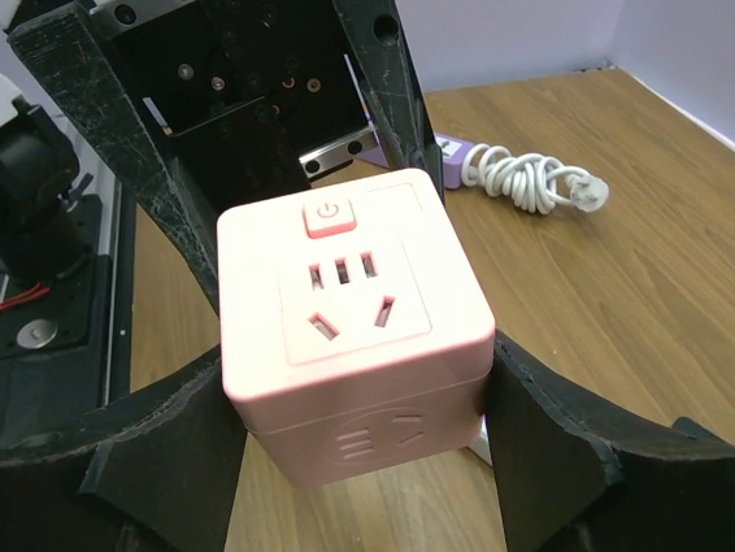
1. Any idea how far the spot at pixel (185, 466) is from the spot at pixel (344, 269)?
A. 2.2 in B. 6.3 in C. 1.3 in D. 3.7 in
A.
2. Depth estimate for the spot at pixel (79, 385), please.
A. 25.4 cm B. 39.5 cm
B.
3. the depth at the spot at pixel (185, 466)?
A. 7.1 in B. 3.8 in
B.
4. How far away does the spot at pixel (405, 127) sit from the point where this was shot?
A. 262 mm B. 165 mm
B.
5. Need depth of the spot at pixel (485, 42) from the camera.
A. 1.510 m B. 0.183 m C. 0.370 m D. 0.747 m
D.
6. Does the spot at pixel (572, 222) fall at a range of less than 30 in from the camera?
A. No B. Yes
B.
